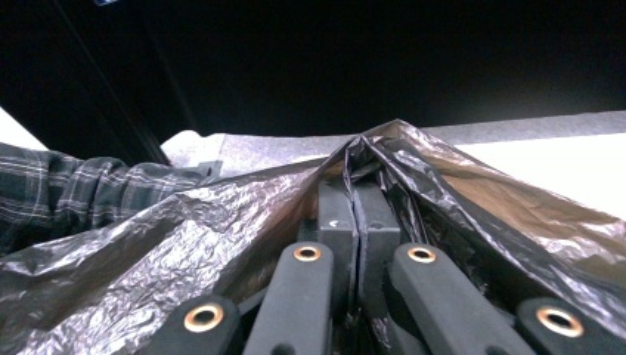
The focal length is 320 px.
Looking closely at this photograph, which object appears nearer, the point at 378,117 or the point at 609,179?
the point at 609,179

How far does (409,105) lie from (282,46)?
50.7 centimetres

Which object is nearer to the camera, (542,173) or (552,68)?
(542,173)

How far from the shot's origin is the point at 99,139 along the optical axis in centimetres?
114.3

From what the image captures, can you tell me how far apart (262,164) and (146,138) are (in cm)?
45.9

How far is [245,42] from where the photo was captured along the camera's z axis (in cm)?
107.3

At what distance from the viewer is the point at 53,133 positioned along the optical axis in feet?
3.419

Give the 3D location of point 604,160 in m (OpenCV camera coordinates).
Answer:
(0.405, -0.025, 0.440)

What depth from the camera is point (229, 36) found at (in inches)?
41.97

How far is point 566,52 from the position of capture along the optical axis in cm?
100.4

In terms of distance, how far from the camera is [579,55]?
1.008 m

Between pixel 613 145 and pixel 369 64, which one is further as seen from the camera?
pixel 369 64

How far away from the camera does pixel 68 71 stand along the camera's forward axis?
990mm

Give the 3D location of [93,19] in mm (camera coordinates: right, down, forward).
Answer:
(-666, -484, 971)

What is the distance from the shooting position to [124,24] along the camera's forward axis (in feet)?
3.420

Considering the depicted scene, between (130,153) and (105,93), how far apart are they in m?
0.251

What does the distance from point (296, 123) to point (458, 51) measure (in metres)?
0.630
